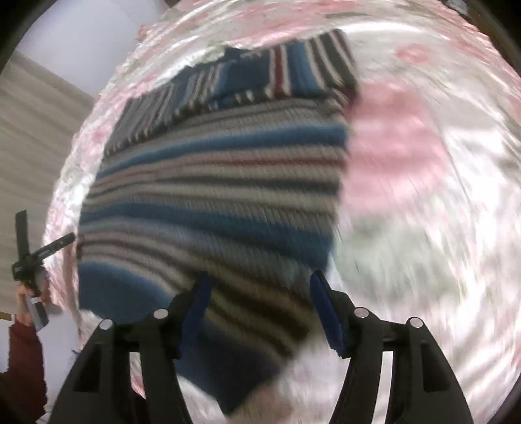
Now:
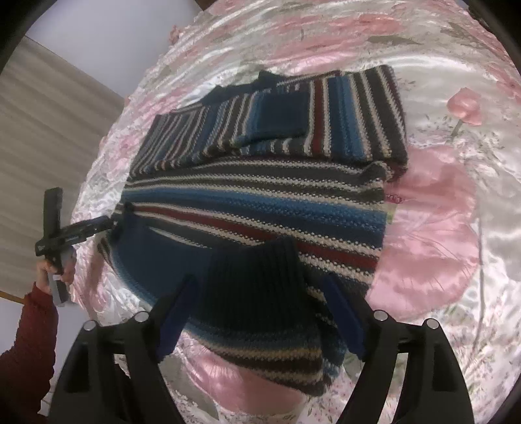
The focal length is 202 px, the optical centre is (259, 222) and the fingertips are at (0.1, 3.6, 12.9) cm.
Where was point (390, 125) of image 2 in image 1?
[340, 65]
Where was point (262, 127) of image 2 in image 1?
[228, 85]
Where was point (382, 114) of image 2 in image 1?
[333, 60]
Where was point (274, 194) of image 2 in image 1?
[242, 130]
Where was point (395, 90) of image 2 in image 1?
[344, 43]
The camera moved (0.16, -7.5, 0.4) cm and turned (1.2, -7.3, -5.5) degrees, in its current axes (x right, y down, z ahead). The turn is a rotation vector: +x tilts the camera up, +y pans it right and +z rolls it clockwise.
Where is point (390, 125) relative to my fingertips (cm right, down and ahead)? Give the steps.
Same point in image 1: (340, 65)
Lens distortion: too large to triangulate
Depth by eye ~ 16.2 cm
Right of the camera ~ 13.9 cm
Down from the camera ~ -10.3 cm
Offset = (right, down, depth) - fingertips = (13.9, -10.3, 16.2) - (0.1, 3.6, 12.9) = (13.8, -13.9, 3.3) cm
Would the fingertips close on that exact spot? no
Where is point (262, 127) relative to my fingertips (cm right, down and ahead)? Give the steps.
Same point in image 1: (228, 85)
Lens distortion: too large to triangulate
Depth by eye ~ 26.4 cm
Right of the camera ~ 0.3 cm
Down from the camera ~ -13.5 cm
Offset = (right, down, depth) - fingertips = (0.3, -13.5, 26.4) - (0.1, 3.6, 12.9) = (0.2, -17.1, 13.5) cm
Would the fingertips close on that exact spot? no
